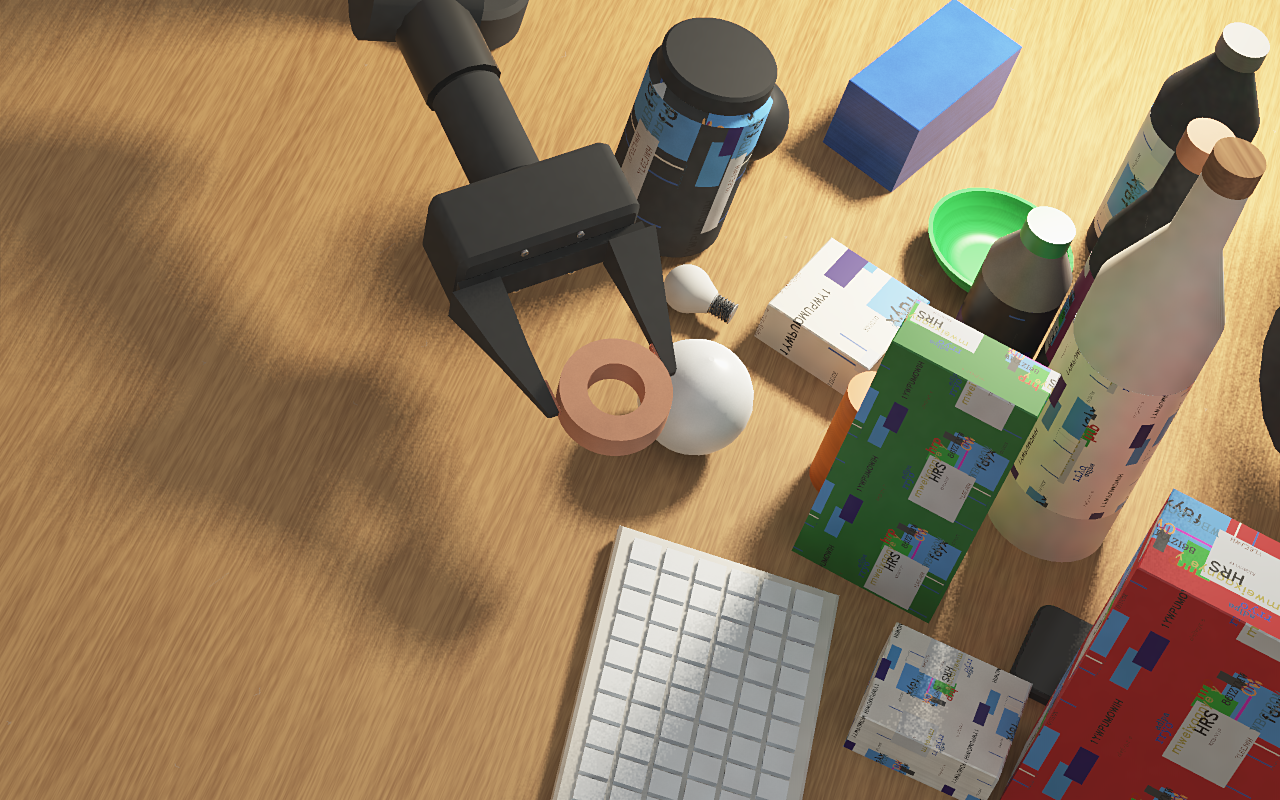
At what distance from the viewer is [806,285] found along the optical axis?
2185 millimetres

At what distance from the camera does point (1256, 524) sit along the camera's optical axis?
2198 millimetres

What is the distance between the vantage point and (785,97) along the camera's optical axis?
7.443ft

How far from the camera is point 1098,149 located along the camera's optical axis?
7.828ft

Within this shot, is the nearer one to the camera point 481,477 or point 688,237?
point 481,477

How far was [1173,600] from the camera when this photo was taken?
185.0 cm

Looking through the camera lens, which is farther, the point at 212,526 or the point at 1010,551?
the point at 1010,551

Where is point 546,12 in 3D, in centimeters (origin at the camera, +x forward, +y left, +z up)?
(232.9, 5.9, 24.6)

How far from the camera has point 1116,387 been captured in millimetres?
2026

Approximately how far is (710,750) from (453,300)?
0.940 ft

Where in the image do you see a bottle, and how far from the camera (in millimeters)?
(1022,282), 2151 millimeters

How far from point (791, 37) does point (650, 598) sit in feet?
1.670

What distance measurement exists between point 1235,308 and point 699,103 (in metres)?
0.415

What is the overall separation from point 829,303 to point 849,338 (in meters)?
0.028

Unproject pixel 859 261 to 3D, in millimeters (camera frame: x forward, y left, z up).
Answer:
(2211, -132, 84)

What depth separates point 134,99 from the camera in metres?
2.180

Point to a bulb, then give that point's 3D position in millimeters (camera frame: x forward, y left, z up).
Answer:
(696, 293), at (2166, -33, 63)

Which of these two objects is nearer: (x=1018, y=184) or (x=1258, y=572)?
(x=1258, y=572)

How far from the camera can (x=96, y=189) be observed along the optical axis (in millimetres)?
2123
